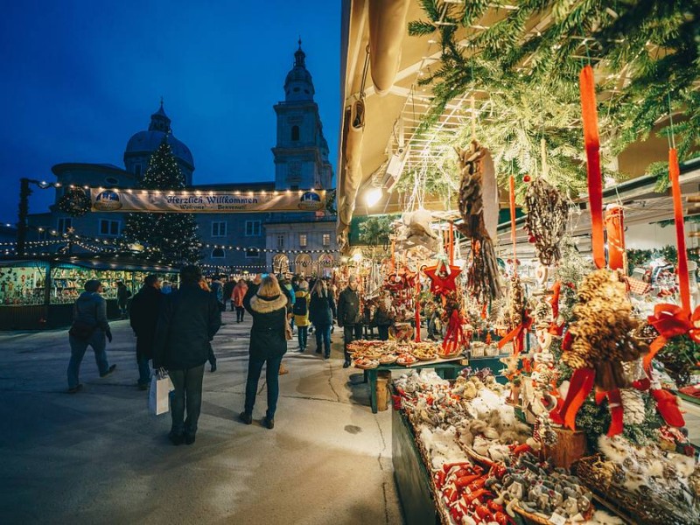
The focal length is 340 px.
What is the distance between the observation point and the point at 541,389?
7.40 ft

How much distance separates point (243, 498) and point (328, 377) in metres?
3.57

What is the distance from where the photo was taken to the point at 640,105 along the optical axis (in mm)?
1926

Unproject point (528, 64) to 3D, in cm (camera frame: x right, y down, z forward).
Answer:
(135, -149, 253)

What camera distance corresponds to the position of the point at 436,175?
4.55 meters

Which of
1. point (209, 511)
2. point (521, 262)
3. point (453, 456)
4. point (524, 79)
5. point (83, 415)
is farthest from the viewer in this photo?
point (521, 262)

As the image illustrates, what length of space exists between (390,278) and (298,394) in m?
2.46

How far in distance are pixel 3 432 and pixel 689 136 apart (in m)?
7.14

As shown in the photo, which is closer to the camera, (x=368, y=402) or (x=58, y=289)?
(x=368, y=402)

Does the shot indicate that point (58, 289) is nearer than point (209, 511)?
No

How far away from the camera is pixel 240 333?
1157 cm

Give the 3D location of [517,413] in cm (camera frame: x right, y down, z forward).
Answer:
(130, 117, 261)

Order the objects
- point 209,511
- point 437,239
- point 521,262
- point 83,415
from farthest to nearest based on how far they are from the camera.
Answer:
1. point 521,262
2. point 83,415
3. point 437,239
4. point 209,511

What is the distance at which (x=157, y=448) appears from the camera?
378 centimetres

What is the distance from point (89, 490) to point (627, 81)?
222 inches

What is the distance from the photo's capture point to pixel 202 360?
3979 mm

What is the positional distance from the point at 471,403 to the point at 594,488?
115 centimetres

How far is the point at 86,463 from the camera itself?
3.48 m

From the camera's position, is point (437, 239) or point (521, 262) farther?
point (521, 262)

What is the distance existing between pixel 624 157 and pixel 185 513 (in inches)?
217

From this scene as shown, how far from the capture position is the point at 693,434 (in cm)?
365

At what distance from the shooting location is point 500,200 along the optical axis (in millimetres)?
5230

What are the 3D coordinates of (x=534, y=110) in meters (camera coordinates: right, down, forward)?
(1.25, -1.03, 2.28)
